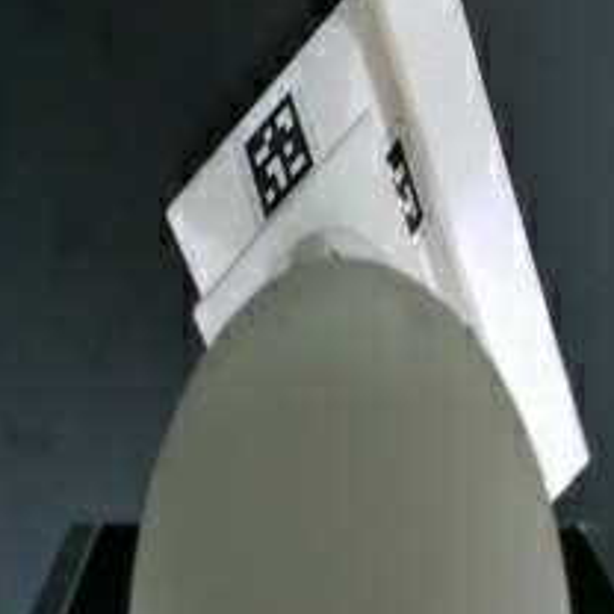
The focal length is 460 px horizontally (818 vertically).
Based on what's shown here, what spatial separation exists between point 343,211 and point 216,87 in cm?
7.8

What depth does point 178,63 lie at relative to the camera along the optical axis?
176 mm

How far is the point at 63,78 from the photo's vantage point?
0.577 feet

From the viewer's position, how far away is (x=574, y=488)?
8.28 inches

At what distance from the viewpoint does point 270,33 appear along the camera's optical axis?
0.572 ft

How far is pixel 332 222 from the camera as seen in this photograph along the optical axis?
122 millimetres

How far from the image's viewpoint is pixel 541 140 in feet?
0.60

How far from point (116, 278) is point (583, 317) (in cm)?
19.3

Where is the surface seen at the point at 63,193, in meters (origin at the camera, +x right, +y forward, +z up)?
(-0.095, 0.183, 0.025)

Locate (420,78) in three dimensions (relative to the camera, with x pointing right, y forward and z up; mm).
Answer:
(36, 148, 41)

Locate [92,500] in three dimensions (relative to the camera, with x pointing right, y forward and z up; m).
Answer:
(-0.095, 0.207, -0.048)

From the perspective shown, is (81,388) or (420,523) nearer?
(420,523)

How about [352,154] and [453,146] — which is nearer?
[352,154]

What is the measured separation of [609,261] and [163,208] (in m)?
0.18

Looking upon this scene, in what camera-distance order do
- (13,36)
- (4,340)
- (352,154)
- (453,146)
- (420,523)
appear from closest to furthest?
1. (420,523)
2. (352,154)
3. (453,146)
4. (13,36)
5. (4,340)

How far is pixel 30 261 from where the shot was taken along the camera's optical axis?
188 mm

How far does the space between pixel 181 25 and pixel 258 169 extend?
0.143 feet

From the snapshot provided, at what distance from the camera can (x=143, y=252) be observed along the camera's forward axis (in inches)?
7.40

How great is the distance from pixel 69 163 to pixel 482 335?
16.0 centimetres

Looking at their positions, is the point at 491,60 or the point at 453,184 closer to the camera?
the point at 453,184

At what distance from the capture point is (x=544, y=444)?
0.564 ft

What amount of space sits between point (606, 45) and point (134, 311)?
0.19 meters

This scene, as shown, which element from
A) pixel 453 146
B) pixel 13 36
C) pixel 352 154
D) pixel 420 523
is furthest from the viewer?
pixel 13 36
